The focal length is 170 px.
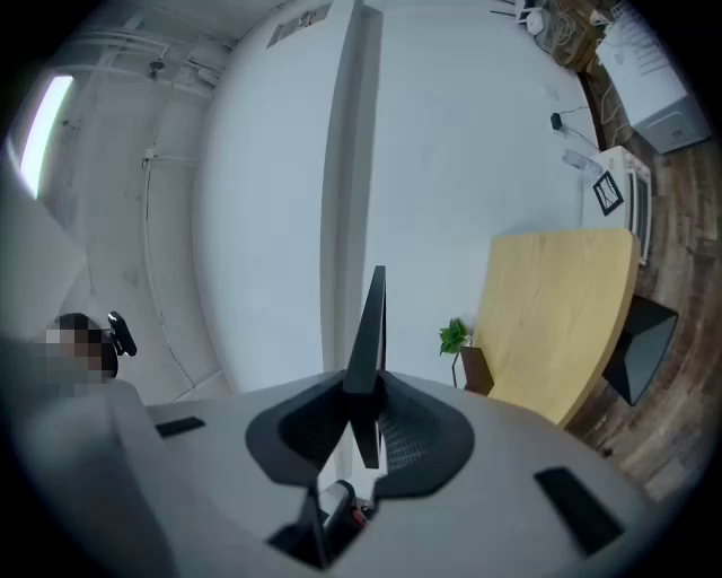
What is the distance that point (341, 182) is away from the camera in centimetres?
81.9

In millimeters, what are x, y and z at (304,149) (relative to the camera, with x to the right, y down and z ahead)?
(-290, -682, 675)

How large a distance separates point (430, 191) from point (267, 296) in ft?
3.54

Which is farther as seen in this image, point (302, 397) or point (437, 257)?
point (437, 257)

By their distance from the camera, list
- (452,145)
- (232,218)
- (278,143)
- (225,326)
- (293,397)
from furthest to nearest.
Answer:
(225,326) > (232,218) > (278,143) > (452,145) > (293,397)

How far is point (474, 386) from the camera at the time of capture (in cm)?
47.1

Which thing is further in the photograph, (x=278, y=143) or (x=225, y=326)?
(x=225, y=326)

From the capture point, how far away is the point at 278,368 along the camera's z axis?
116.5cm

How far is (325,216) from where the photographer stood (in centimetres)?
75.8

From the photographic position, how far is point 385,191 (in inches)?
29.91

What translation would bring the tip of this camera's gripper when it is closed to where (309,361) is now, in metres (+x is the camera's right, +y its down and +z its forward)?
(-0.330, 0.410, 0.892)

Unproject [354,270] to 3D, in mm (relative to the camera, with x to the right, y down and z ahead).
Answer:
(-45, -99, 921)

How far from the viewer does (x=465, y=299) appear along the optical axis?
2.477 ft

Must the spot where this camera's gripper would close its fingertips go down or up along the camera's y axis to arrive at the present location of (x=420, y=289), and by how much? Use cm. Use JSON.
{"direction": "up", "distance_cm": 4.7}

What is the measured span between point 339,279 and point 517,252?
83.6cm

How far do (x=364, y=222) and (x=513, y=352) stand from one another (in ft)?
2.68

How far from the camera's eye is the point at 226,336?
140.4cm

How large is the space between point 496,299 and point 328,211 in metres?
0.83

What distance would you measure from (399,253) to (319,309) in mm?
495

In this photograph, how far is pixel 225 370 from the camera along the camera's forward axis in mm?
1718

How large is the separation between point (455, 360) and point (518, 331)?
0.36 meters

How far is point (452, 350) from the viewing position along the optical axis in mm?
792

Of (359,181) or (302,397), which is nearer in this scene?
(302,397)

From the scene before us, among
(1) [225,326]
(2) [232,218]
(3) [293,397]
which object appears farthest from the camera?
(1) [225,326]

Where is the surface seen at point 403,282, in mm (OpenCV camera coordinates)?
(203, -28, 846)

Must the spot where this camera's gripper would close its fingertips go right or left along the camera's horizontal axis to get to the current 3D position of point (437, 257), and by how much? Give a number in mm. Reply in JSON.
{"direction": "right", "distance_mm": 355}

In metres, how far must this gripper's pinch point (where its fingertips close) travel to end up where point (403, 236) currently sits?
0.77
